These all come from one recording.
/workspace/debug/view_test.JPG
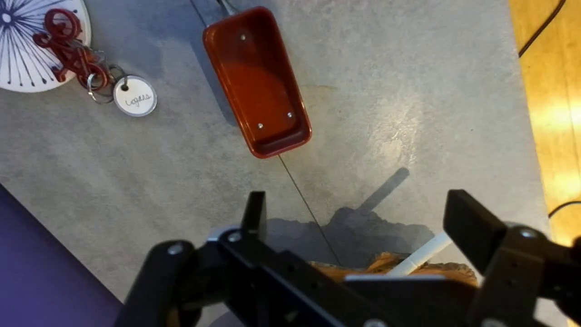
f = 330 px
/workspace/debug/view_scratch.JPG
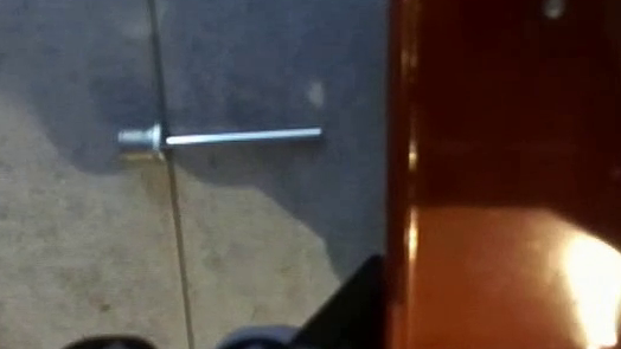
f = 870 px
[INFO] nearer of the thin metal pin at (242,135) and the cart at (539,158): The cart
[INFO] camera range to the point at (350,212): 0.17 m
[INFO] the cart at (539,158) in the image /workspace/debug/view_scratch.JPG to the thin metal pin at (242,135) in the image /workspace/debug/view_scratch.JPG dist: 0.06 m
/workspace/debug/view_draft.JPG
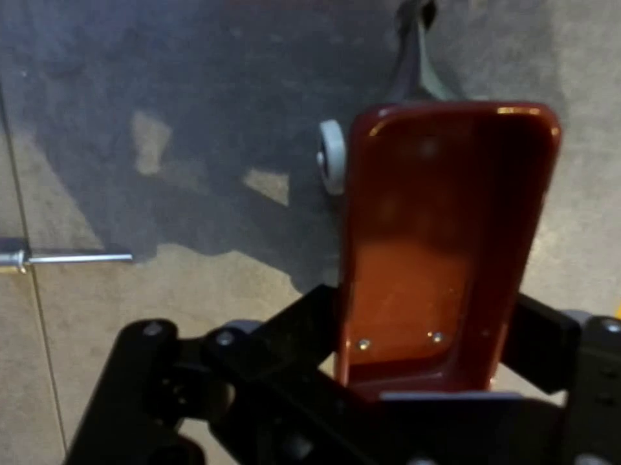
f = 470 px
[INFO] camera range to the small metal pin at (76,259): 0.15 m
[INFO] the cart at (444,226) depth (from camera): 0.14 m
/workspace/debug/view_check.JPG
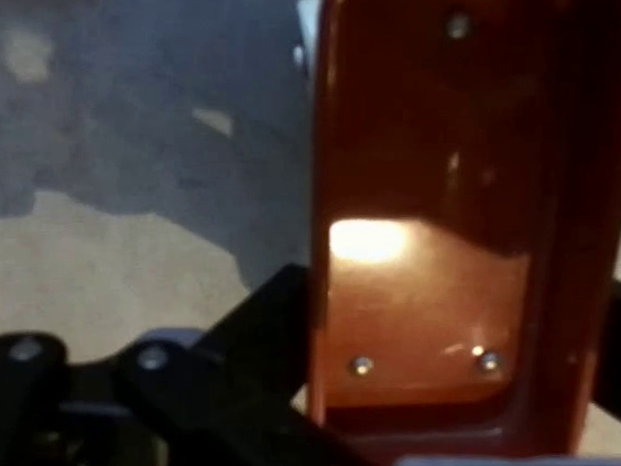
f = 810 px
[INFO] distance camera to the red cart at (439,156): 0.14 m
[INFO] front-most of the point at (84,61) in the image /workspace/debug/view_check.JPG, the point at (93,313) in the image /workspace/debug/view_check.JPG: The point at (84,61) in the image /workspace/debug/view_check.JPG
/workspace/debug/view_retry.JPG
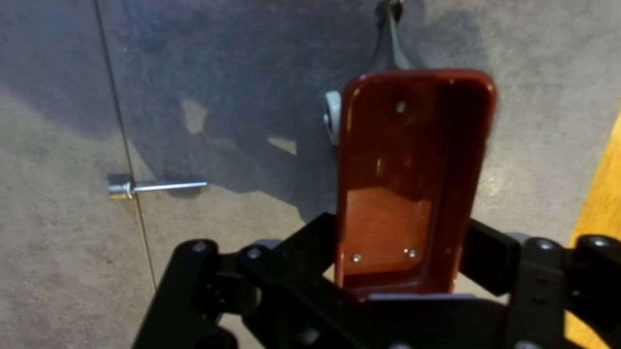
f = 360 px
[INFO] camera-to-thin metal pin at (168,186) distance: 0.15 m
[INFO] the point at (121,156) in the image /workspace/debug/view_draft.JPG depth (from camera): 0.14 m
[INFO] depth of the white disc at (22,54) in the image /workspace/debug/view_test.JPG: 0.24 m
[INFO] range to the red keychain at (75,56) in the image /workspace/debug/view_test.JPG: 0.24 m
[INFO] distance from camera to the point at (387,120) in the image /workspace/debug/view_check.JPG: 0.14 m
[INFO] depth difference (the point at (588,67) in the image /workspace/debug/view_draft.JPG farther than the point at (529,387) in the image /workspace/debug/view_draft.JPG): 0.05 m
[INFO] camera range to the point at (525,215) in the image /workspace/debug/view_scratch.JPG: 0.14 m
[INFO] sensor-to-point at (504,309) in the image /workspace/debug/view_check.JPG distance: 0.16 m
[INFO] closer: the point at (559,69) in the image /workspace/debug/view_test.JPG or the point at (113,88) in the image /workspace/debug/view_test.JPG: The point at (113,88) in the image /workspace/debug/view_test.JPG
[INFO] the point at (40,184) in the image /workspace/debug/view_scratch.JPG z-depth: 0.18 m
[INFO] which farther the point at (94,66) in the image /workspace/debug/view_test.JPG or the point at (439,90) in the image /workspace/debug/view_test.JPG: The point at (439,90) in the image /workspace/debug/view_test.JPG
